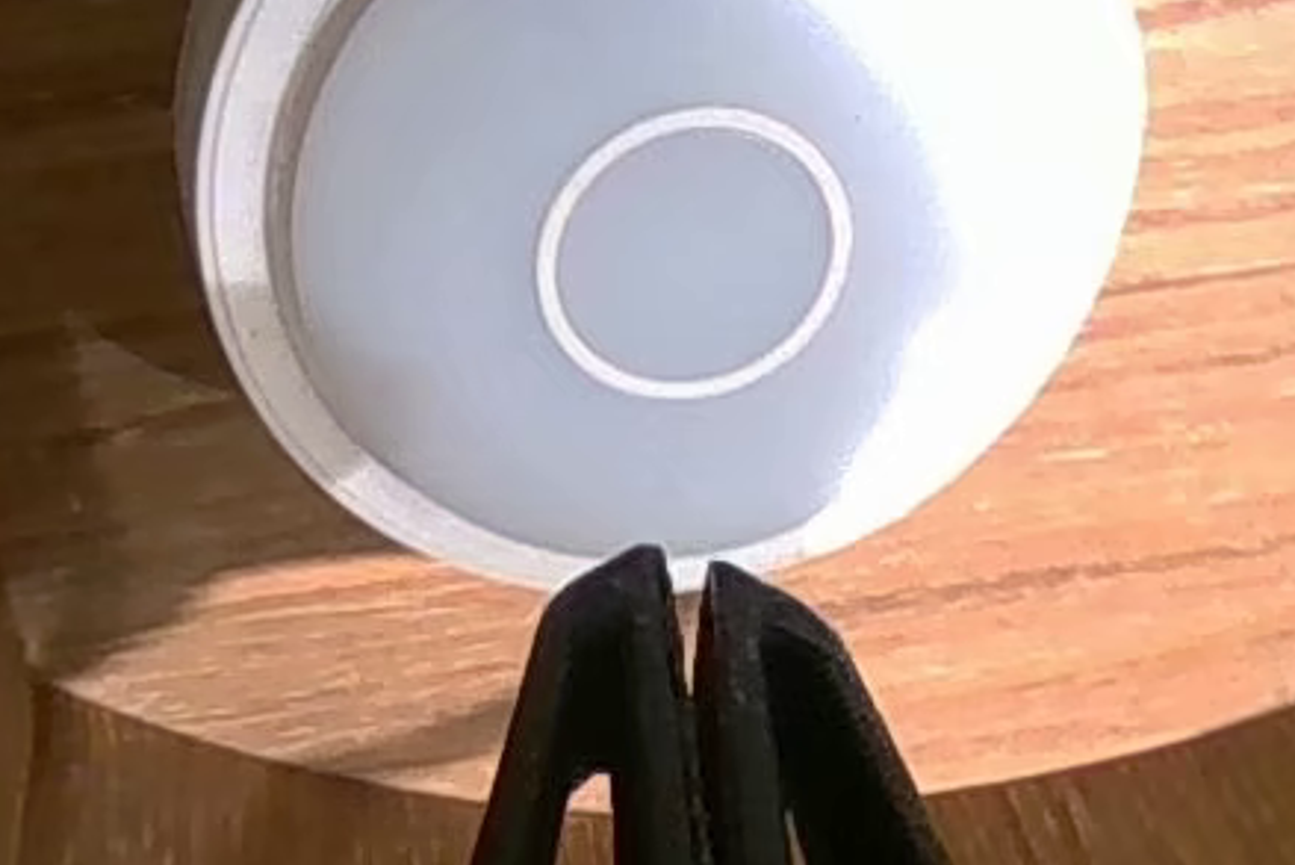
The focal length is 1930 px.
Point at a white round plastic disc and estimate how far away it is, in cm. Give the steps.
Pixel: (674, 190)
Edge pixels: (176, 103), (1117, 252)
Apparent size = √((1117 − 176)² + (252 − 103)²) = 953 px
True size ≈ 8.3 cm
Distance from the camera = focal length × true size / apparent size = 1930 × 8.3 / 953 = 16.8 cm
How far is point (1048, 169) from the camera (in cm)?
16.5
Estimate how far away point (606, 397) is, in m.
0.163
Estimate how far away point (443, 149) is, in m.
0.150
